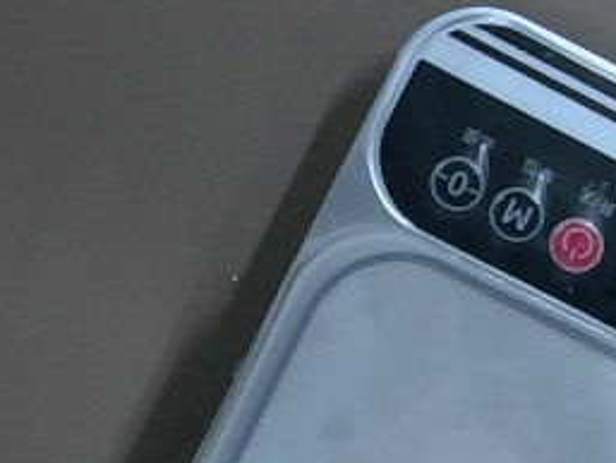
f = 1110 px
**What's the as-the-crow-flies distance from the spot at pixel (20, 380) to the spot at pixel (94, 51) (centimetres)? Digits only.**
7.8

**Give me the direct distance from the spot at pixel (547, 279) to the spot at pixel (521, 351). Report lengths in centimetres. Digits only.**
2.3

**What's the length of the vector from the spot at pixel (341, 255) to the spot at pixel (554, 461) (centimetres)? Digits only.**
6.0

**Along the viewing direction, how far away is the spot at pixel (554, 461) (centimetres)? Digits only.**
22.6

